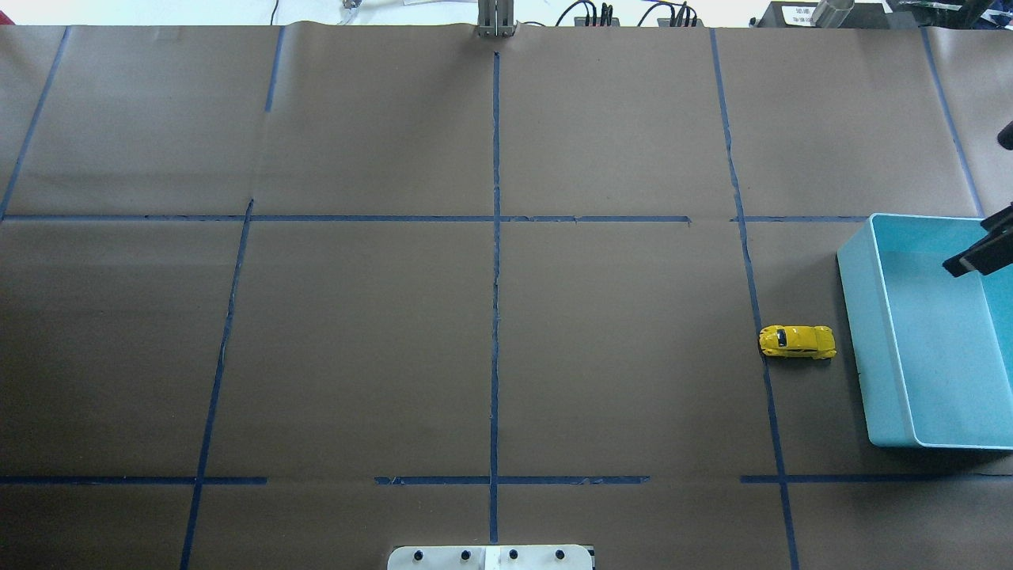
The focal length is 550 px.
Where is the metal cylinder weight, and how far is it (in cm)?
(826, 13), 107.8 cm
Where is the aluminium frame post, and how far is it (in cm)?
(496, 17), 99.0 cm
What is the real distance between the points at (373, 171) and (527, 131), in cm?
27.2
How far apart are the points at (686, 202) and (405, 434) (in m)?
0.57
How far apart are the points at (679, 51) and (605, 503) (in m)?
0.80
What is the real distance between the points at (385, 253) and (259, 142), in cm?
30.7
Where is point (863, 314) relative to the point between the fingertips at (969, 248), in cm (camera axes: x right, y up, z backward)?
-2.6, -8.6, -15.3
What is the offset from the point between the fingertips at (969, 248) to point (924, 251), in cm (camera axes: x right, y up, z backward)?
11.8, 1.0, -22.7
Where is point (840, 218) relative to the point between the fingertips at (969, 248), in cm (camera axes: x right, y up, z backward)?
0.5, 6.6, -26.0
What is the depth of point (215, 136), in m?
0.95
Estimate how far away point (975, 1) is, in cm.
110.8
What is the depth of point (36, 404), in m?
0.79
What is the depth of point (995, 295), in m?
0.84
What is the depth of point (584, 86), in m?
0.99
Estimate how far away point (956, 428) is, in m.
0.79
